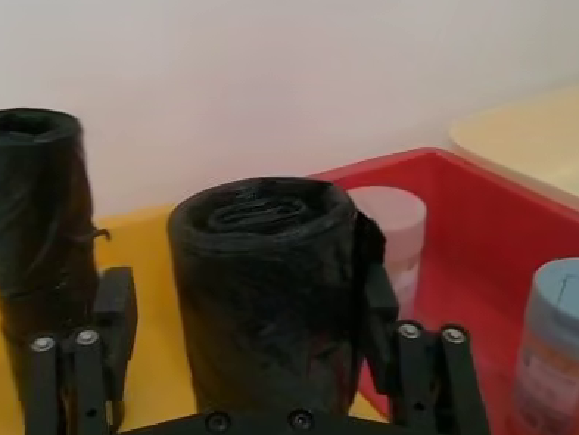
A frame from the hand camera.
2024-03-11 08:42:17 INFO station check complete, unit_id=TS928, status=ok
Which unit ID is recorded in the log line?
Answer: The unit ID recorded is TS928.
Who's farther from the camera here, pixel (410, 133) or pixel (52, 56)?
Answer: pixel (410, 133)
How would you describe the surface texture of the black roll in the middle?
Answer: Wrinkled, slightly shiny plastic
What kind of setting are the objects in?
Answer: They are in and around brightly coloured plastic bins in front of a plain pale wall.
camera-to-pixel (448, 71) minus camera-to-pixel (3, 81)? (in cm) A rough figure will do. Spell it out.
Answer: nineteen centimetres
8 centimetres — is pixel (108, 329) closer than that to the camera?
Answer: no
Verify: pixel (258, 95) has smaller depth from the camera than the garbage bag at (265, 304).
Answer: no
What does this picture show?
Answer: A black gripper is positioned around a roll of black plastic bags, with another black roll to the left and lidded containers in a red bin to the right.
